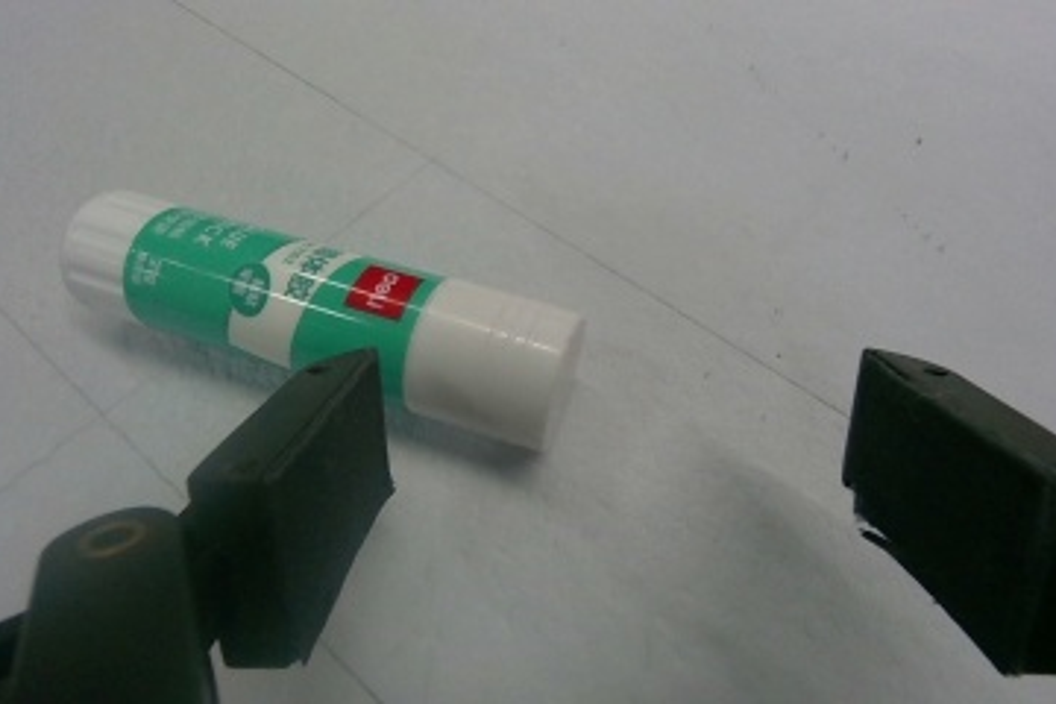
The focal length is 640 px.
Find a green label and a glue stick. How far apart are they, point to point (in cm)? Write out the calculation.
Green label: at (259, 291), depth ~ 11.1 cm
Glue stick: at (215, 280), depth ~ 11.3 cm
Offset across the image ~ 0.9 cm
Depth offset = 11.3 - 11.1 = 0.2 cm
Straight-line distance = sqrt(offset across the image**2 + depth offset**2) = sqrt(0.9**2 + 0.2**2) = 0.9 cm
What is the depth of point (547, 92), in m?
0.18
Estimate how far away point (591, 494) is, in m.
0.12
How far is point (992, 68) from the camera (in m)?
0.19
